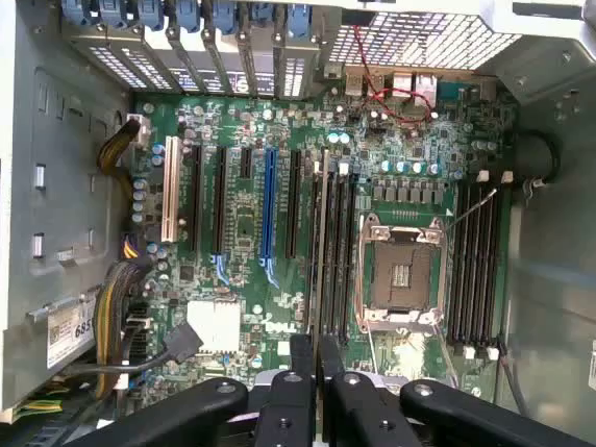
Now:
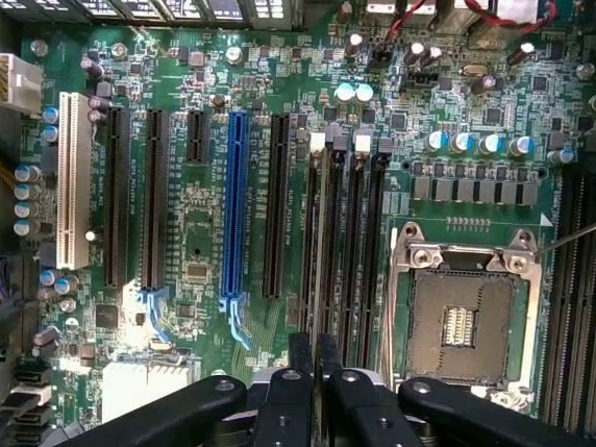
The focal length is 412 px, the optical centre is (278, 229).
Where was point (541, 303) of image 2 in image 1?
[448, 261]
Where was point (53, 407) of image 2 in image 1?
[151, 332]
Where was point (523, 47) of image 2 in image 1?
[432, 114]
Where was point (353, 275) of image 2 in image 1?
[338, 245]
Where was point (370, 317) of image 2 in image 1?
[349, 270]
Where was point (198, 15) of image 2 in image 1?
[246, 90]
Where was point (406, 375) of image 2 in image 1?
[371, 306]
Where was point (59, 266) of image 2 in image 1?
[163, 239]
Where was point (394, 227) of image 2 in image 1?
[362, 216]
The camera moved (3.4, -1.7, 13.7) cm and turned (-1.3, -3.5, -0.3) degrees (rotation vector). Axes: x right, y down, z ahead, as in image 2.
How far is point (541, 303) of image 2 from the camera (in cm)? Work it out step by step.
Same point in image 1: (448, 261)
Lens distortion: small
Corrected for the turn = (448, 261) rotated by (1.3, 3.5, 0.3) degrees = (478, 253)
Parallax in x = 478 - 541 = -63 px
Pixels from centre = 478 - 278 = 200 px
Depth = (focal length · move right - pixels from centre · move ahead) / parallax = (412 · 3.4 - 200 · 13.7) / (-63) = (1400.8 - 2740) / (-63) = -1339.2 / (-63) = 21.3 cm
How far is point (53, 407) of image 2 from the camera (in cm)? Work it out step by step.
Same point in image 1: (151, 332)
Lens distortion: small
Corrected for the turn = (151, 332) rotated by (1.3, 3.5, 0.3) degrees = (178, 320)
Parallax in x = 178 - 53 = 125 px
Pixels from centre = 178 - 278 = -100 px
Depth = (focal length · move right - pixels from centre · move ahead) / parallax = (412 · 3.4 - (-100) · 13.7) / 125 = (1400.8 - (-1370)) / 125 = 2770.8 / 125 = 22.2 cm
